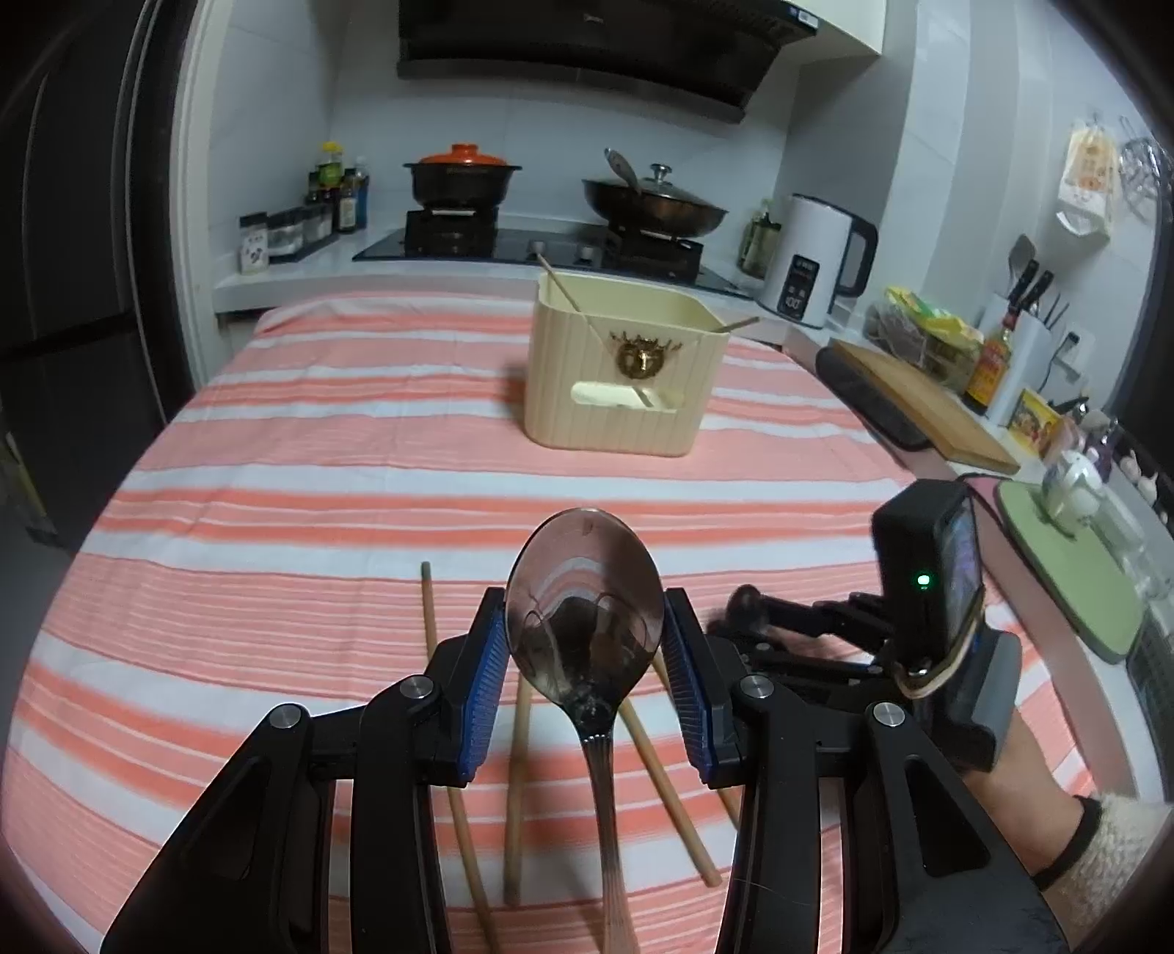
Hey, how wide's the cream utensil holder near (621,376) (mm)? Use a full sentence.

The cream utensil holder near (621,376) is approximately 156 mm in width.

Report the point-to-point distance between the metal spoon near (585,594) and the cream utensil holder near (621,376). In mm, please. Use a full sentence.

distance from the metal spoon near (585,594) to the cream utensil holder near (621,376) is roughly 274 mm

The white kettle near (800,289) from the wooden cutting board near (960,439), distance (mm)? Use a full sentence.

distance from the white kettle near (800,289) to the wooden cutting board near (960,439) is roughly 407 mm

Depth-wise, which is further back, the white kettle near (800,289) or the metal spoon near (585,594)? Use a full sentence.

Of the white kettle near (800,289) and the metal spoon near (585,594), the more remote from the camera is the white kettle.

